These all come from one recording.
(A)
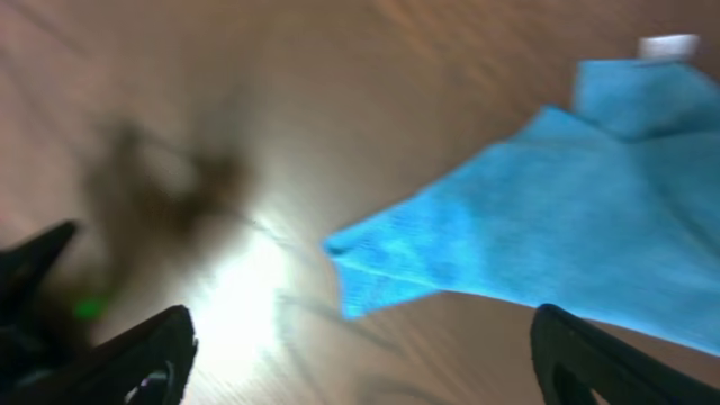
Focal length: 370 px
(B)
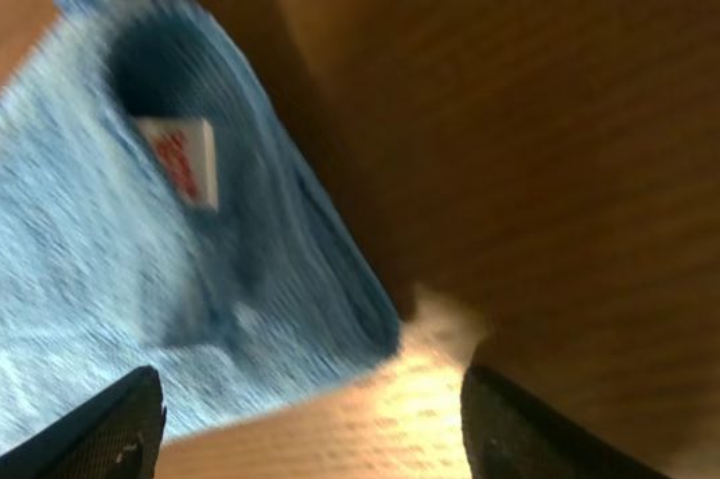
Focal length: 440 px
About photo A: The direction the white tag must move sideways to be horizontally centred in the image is left.
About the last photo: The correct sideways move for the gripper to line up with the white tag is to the left.
